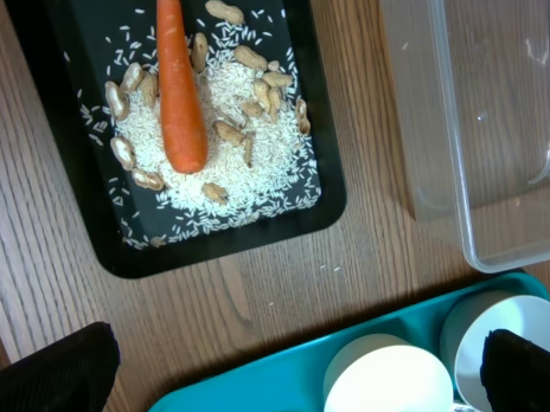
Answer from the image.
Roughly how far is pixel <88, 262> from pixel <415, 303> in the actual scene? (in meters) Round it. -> 0.29 m
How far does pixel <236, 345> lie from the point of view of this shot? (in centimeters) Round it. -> 35 cm
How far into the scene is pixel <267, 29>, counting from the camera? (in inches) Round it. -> 12 in
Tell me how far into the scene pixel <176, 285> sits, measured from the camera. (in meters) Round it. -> 0.33 m
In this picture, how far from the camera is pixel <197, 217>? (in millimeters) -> 318 mm
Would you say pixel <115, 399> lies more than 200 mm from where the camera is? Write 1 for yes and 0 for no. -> 1
